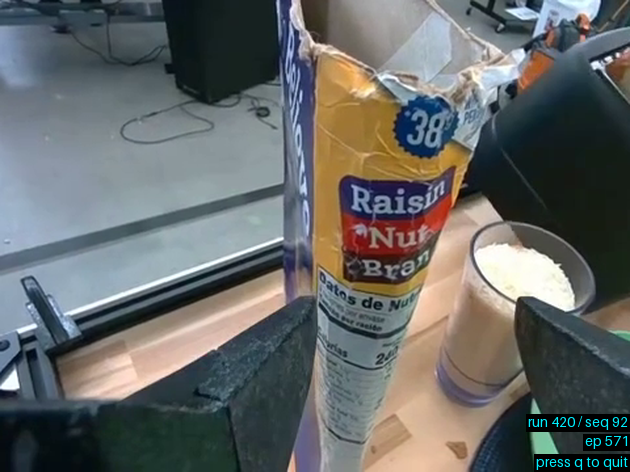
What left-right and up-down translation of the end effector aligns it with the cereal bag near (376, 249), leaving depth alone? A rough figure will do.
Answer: left 1 centimetre / up 2 centimetres
